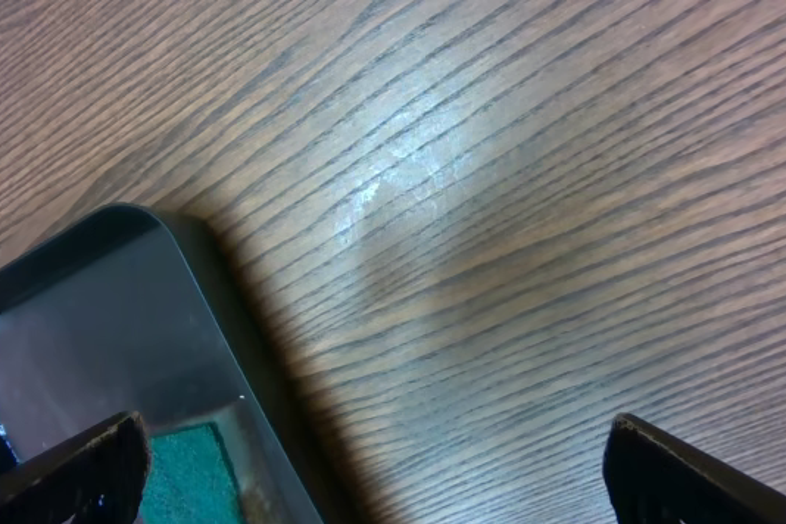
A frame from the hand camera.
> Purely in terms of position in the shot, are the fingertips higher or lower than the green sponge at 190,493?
Higher
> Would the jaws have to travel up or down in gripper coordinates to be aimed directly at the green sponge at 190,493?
Down
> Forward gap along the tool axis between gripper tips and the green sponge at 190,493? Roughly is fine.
8 cm
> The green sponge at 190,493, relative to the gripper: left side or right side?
Left
